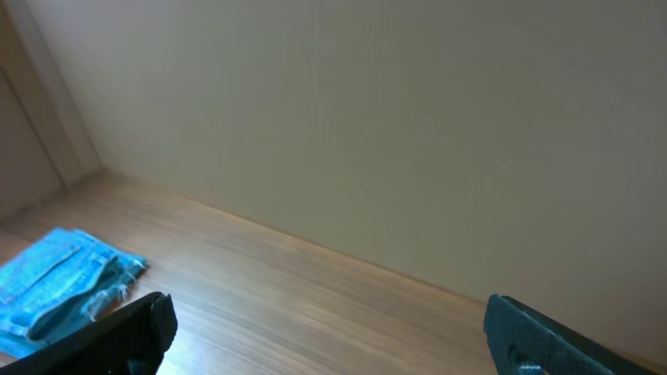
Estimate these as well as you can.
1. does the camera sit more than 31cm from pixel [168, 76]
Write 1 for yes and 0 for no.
1
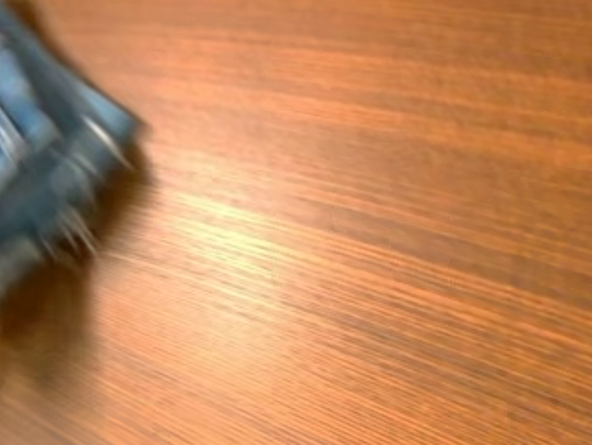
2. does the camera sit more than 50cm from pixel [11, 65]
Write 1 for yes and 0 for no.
0
